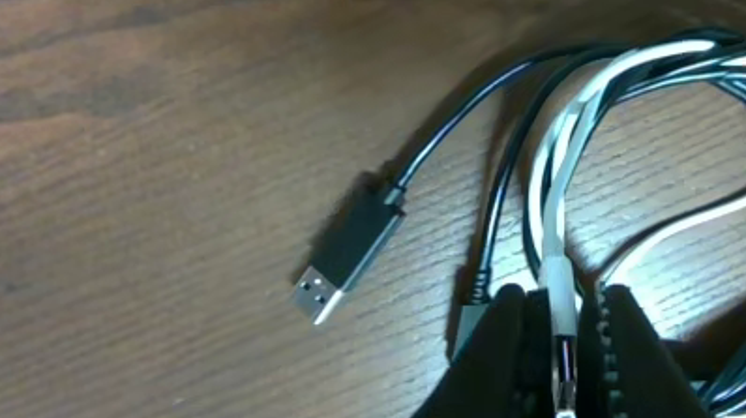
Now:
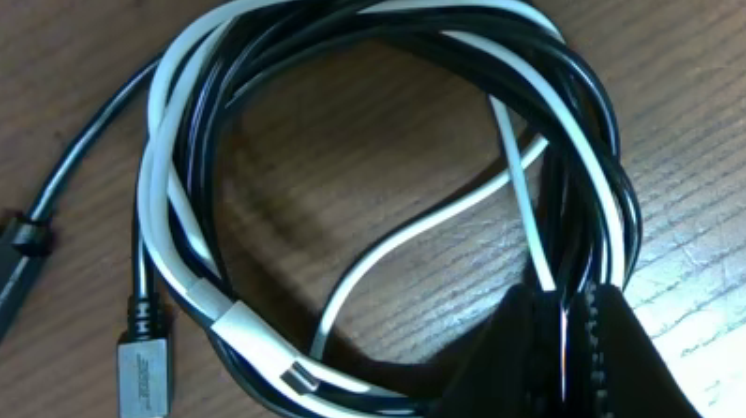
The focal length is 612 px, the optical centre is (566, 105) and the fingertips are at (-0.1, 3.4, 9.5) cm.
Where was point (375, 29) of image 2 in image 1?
[720, 73]
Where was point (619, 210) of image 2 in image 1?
out of view
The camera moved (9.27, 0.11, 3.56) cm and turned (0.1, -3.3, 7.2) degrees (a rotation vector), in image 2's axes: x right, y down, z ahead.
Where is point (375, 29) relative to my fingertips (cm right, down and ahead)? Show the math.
Match in image 1: (720, 73)
Lens distortion: small
Corrected for the turn = (720, 73) rotated by (-0.1, 3.3, -7.2) degrees = (753, 52)
Parallax in x = 753 - 375 = 378 px
Pixels from centre = 753 - 566 = 187 px
Depth = (focal length * move right - pixels from centre * move ahead) / parallax = (612 * 9.27 - 187 * 3.56) / 378 = (5673.24 - 665.72) / 378 = 5007.52 / 378 = 13.2 cm
Right of the camera = (x - centre x) * depth / focal length = (375 - 566) * 13.2 / 612 = -4.1 cm
Down from the camera = (y - centre y) * depth / focal length = (29 - 105) * 13.2 / 612 = -1.6 cm
Offset = (right, down, depth) - fingertips = (-4.1, -1.6, 13.2) - (-0.1, 3.4, 9.5) = (-4.0, -5.0, 3.7) cm
If I closed now, would that point be between the fingertips? no
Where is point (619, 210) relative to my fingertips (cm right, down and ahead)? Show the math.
Match in image 1: out of view, so can't triangulate
Depth ≈ 14.3 cm
Right of the camera = (x - centre x) * depth / focal length = (619 - 566) * 14.3 / 612 = 1.2 cm
Down from the camera = (y - centre y) * depth / focal length = (210 - 105) * 14.3 / 612 = 2.5 cm
Offset = (right, down, depth) - fingertips = (1.2, 2.5, 14.3) - (-0.1, 3.4, 9.5) = (1.3, -0.9, 4.8) cm
If I closed now, would that point be between the fingertips? no
